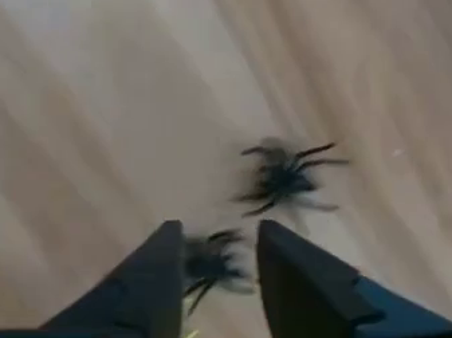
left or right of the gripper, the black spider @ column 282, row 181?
Right.

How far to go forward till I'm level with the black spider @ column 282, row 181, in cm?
3.3 centimeters.

